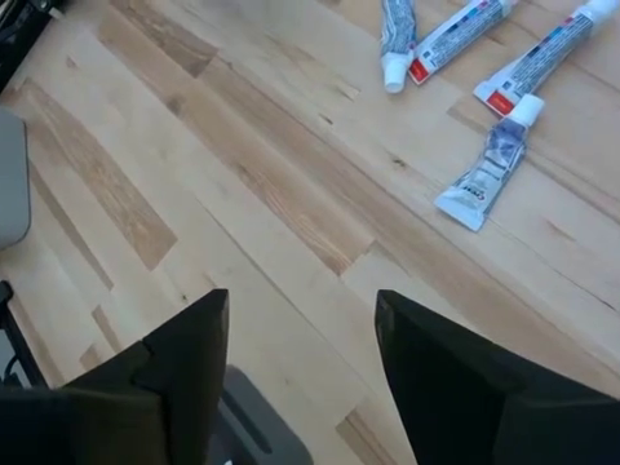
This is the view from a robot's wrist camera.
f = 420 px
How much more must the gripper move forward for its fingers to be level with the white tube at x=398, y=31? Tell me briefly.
11.2 inches or so.

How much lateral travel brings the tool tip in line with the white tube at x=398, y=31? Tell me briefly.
Probably 4.0 inches to the right.

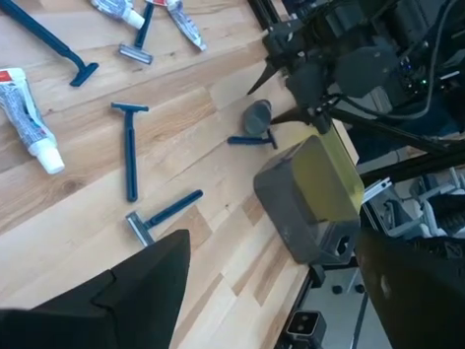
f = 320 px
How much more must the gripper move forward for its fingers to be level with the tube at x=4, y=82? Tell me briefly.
7.5 inches or so.

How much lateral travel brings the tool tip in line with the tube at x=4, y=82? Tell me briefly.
Probably 8.8 inches to the left.

